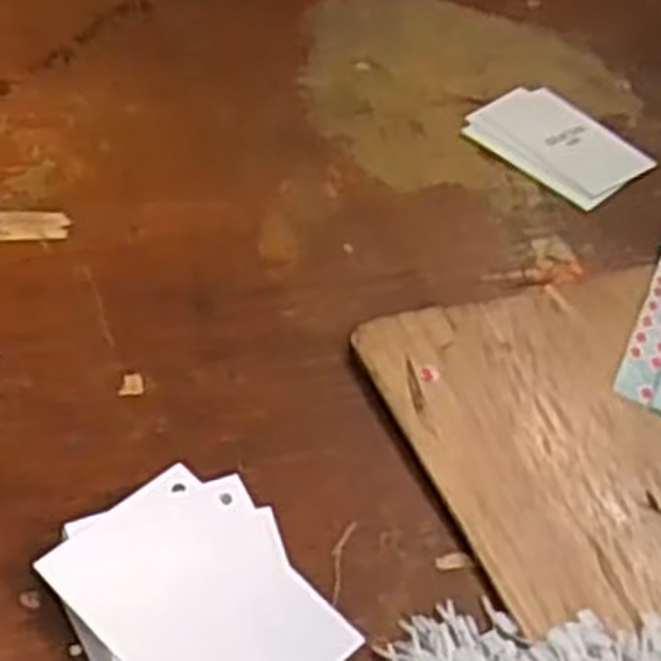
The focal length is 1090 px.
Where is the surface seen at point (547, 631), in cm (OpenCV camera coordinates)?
(8.1, 11.3, 42.3)

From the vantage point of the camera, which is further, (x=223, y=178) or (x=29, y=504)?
(x=223, y=178)

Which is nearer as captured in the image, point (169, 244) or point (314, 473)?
point (314, 473)

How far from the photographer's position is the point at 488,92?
671 millimetres

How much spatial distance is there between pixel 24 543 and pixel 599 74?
0.475 m

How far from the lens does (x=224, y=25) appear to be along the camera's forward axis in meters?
0.681

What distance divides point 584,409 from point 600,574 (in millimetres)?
86

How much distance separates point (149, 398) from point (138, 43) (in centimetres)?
27.2

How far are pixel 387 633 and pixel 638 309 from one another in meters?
0.229

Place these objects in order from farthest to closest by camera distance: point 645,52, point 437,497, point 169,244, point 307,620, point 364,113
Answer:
1. point 645,52
2. point 364,113
3. point 169,244
4. point 437,497
5. point 307,620

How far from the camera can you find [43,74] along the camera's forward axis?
622mm

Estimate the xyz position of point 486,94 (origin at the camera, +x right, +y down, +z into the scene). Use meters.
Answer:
(0.094, -0.144, 0.669)

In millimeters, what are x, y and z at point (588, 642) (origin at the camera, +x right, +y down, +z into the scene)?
(96, 117, 422)

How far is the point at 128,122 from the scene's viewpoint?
60.5 centimetres

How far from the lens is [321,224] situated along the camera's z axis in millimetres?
567

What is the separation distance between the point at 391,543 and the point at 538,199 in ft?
0.807

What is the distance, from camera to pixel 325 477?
1.509 ft

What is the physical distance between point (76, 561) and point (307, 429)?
0.408 ft

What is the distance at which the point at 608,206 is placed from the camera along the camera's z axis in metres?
0.613

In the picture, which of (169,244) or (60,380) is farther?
(169,244)

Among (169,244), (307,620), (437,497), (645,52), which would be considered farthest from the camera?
(645,52)

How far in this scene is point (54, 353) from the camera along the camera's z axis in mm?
484

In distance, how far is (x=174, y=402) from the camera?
476mm
